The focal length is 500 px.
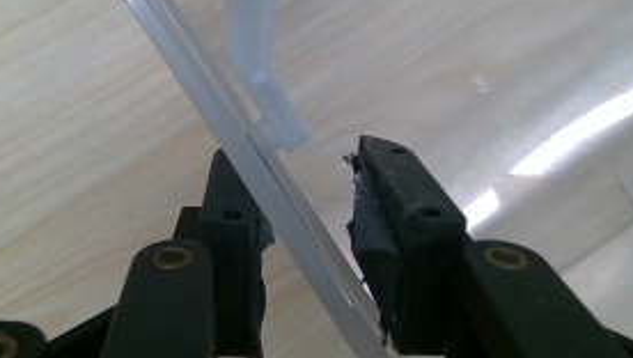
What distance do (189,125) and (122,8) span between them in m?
0.05

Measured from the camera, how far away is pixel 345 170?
0.17 metres

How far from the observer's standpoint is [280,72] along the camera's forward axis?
17.1cm

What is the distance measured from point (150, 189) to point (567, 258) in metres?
0.14

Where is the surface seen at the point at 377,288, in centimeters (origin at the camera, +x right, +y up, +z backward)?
(1.0, -1.8, -8.6)

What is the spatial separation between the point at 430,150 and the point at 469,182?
1.7 centimetres

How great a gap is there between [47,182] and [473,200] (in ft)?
0.48

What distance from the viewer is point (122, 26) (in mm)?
167

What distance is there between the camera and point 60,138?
0.542 feet

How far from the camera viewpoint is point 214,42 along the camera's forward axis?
16.9cm

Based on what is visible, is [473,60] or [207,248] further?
[473,60]

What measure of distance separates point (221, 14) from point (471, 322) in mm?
133

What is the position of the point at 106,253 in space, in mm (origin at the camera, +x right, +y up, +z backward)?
(-72, -26, -166)

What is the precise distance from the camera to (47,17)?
16.5 centimetres

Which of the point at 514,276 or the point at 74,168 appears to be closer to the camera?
the point at 514,276

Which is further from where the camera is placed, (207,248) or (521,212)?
(521,212)

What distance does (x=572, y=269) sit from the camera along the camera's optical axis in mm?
178

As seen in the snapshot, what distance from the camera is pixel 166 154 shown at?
0.17 m

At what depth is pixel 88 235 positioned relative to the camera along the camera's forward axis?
0.17 meters

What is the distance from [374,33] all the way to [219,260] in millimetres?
119

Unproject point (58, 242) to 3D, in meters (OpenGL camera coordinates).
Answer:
(-0.089, -0.022, -0.165)
